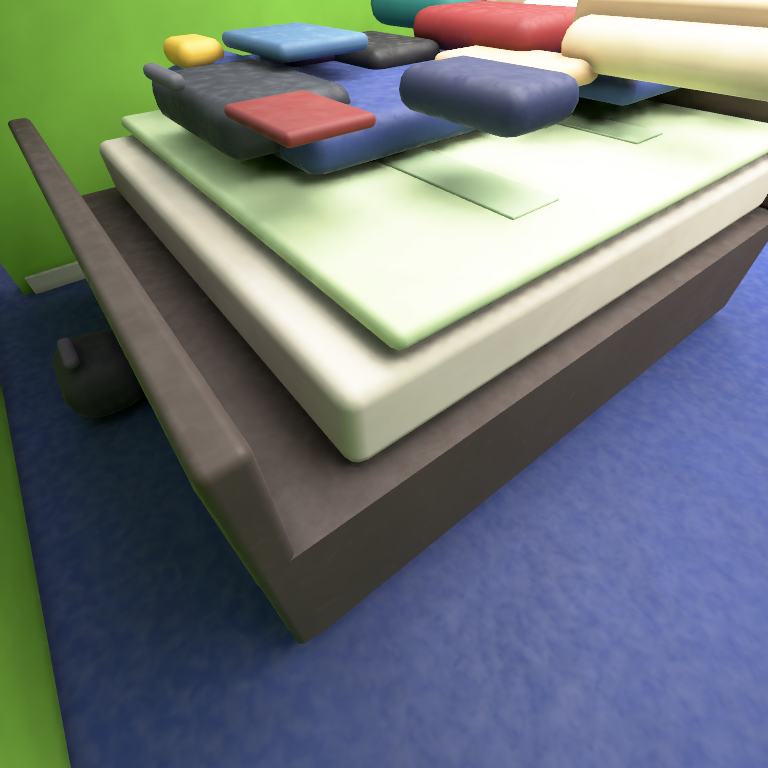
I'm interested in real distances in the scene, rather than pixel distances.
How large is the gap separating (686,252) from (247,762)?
1872 millimetres

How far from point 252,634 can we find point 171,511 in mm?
490

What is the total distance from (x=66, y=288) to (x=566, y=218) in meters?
2.525

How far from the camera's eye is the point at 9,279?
2.391 m

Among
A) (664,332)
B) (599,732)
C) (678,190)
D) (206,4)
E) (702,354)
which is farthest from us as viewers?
(206,4)

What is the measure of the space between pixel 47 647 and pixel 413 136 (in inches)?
67.99

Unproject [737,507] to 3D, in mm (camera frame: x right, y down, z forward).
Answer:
(1107, 387, 1330)

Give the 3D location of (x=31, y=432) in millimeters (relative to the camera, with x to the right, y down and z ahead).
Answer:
(-1338, 184, 1613)

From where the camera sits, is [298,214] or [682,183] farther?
[682,183]

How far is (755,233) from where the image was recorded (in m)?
1.525

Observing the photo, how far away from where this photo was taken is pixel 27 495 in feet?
4.672

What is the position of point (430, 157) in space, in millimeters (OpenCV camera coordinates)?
(143, -695, 1303)

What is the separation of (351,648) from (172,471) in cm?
84.5

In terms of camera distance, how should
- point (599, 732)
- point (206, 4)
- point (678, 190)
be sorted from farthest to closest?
point (206, 4), point (678, 190), point (599, 732)

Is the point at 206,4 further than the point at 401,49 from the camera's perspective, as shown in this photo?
Yes

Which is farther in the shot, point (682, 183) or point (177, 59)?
point (177, 59)

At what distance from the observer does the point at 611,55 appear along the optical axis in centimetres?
125.4

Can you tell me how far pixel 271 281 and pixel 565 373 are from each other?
0.768 m

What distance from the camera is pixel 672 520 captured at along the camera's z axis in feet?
4.285

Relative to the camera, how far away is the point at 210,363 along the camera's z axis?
1.116 m

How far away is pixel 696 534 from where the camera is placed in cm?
127.4

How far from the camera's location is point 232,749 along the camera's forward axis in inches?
37.68

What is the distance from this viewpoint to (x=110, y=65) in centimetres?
197.9
